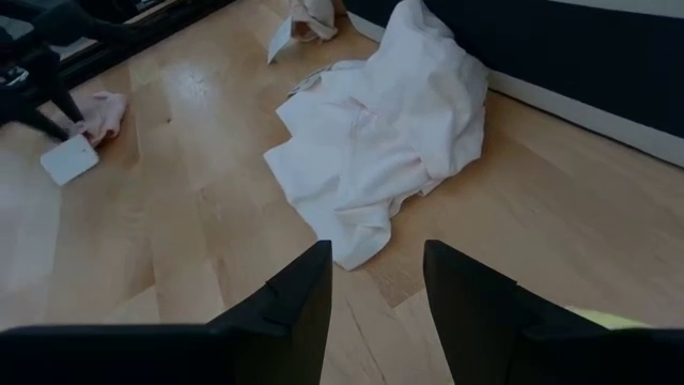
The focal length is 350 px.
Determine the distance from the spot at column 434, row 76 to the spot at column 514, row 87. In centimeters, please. ~7.3 centimeters
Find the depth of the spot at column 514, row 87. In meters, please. I'd say 0.233 meters.
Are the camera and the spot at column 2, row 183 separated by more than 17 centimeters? yes
